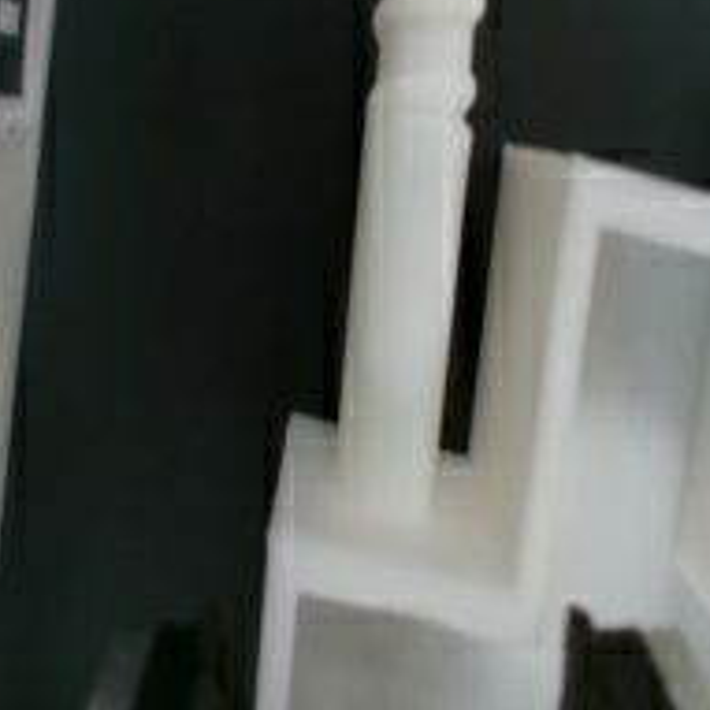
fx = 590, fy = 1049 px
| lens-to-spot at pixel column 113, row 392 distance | 10.1 cm. |
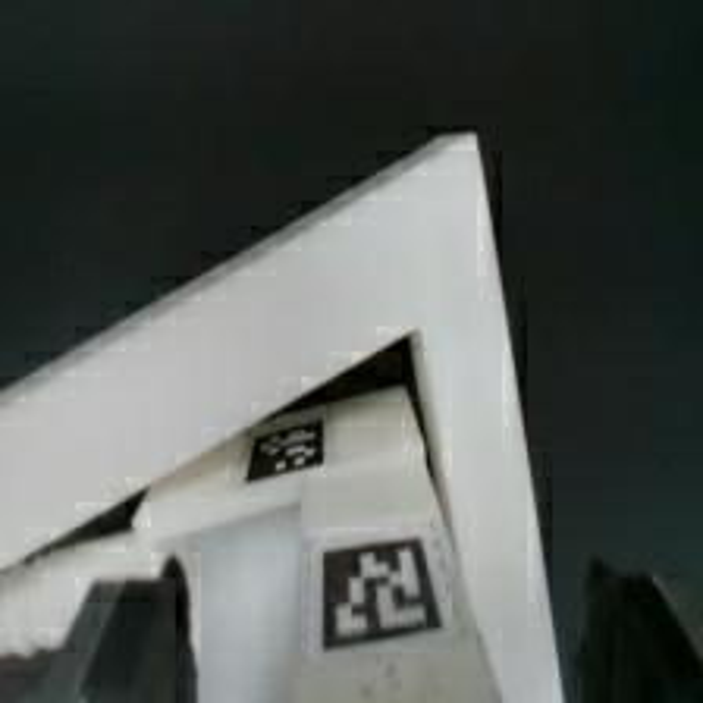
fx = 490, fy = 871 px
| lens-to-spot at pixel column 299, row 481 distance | 11.9 cm. |
